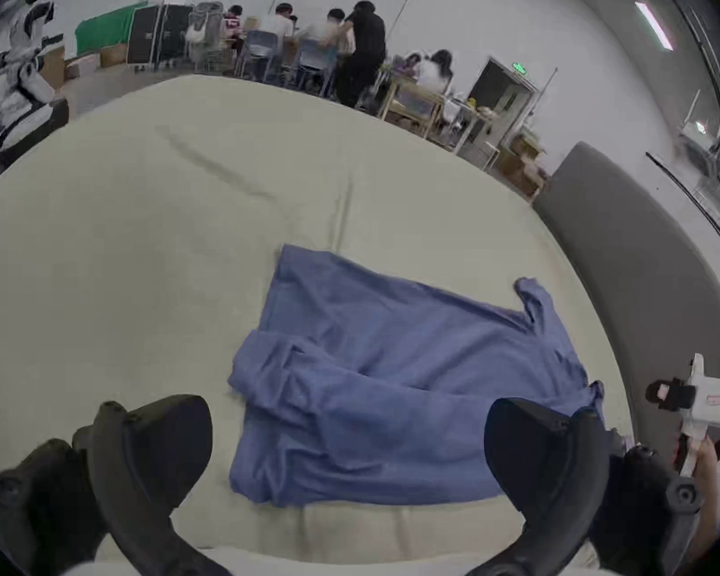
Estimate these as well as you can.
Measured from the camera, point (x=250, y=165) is 41 cm away.
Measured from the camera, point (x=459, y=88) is 412 cm away.
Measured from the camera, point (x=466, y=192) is 76 cm away.
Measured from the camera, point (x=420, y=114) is 222 cm away.
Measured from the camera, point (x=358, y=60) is 188 cm away.
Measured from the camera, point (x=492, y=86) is 419 cm away.
